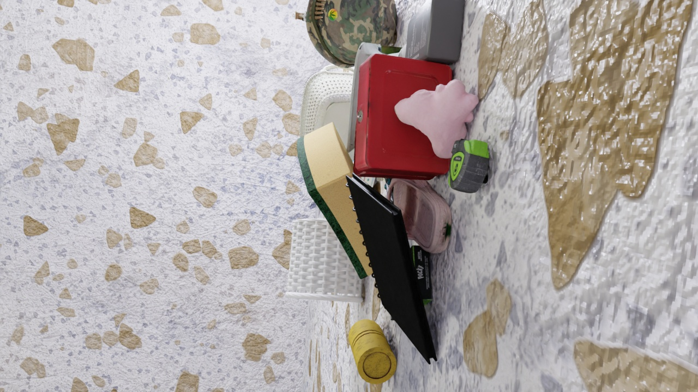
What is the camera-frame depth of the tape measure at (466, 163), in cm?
55.2
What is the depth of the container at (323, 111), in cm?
131.1
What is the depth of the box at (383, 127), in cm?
68.9
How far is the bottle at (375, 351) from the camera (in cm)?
94.3
